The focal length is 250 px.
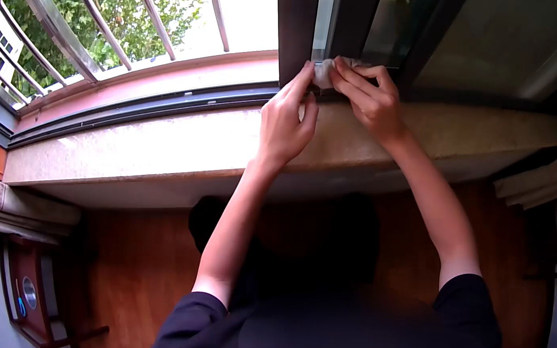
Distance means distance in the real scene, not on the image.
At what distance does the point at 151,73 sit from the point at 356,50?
492 mm

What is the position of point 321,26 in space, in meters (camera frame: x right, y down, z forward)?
(0.067, -0.244, 0.349)

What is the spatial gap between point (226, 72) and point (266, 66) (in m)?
0.09

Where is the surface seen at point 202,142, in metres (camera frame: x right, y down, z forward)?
(-0.144, -0.058, 0.444)

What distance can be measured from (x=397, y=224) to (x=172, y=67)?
0.97 m

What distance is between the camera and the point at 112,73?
510 mm

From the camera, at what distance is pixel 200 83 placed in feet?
1.66

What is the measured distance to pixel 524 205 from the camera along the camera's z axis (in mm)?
765

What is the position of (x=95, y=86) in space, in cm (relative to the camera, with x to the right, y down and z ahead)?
(-53.9, -23.7, 52.9)

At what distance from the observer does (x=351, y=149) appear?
0.43 meters

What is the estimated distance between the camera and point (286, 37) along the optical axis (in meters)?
0.34

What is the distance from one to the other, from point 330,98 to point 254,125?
0.516 feet

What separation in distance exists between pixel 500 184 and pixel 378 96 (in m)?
0.95

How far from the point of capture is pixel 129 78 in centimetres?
52.7

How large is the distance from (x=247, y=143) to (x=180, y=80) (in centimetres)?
25.2

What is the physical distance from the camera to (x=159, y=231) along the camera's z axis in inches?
38.99

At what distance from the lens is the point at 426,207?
366mm

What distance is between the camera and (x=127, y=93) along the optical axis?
508mm
